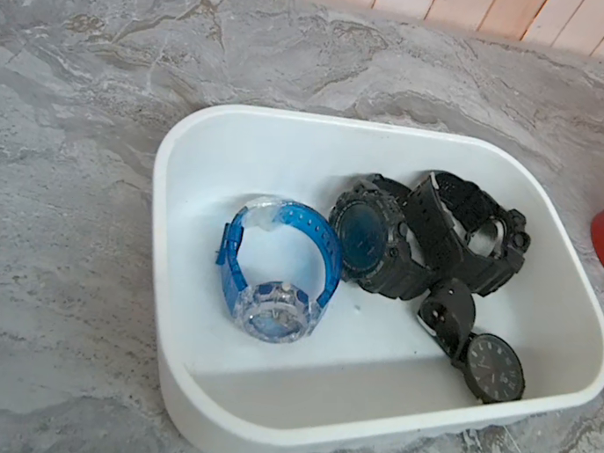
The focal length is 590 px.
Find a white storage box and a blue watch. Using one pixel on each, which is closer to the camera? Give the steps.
White storage box: at (367, 383), depth ~ 31.5 cm
Blue watch: at (272, 309), depth ~ 28.6 cm
Depths: 28.6 < 31.5
Closer: blue watch
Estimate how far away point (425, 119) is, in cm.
47.8
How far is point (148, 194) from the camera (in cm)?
33.0
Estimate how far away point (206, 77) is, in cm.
40.0
